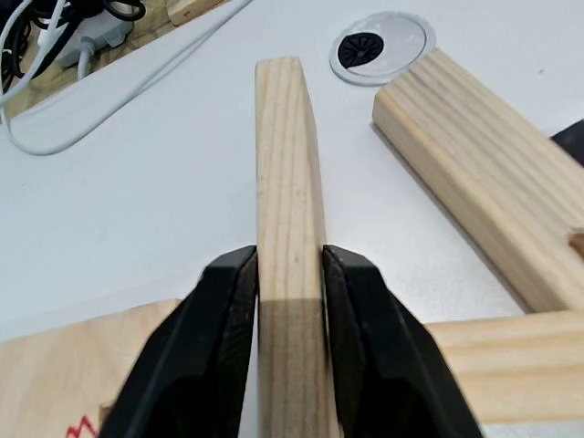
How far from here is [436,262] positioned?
0.363ft

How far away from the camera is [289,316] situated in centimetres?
8.7

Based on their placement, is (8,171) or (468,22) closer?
(468,22)

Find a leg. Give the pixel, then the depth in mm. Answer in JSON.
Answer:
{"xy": [287, 137], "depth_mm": 108}

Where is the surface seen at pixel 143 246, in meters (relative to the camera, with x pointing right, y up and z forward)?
(-0.082, -0.006, 0.153)

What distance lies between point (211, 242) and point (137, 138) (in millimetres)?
106

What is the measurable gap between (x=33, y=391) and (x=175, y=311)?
0.098 m

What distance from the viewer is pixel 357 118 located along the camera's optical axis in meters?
0.148

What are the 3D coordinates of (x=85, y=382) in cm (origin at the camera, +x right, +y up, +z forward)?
(-7.8, -5.6, 10.4)

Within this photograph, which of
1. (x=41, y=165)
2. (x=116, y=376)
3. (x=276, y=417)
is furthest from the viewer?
(x=41, y=165)

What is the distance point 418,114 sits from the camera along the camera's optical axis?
11.7 cm

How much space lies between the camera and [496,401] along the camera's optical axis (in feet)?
0.251

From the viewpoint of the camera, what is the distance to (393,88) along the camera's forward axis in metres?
0.125

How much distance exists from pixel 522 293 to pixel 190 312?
10.8 centimetres

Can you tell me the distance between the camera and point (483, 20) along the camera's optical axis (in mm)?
150

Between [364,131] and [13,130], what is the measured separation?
30.1cm

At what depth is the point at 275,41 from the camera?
190 mm

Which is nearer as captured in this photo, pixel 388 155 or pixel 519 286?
pixel 519 286
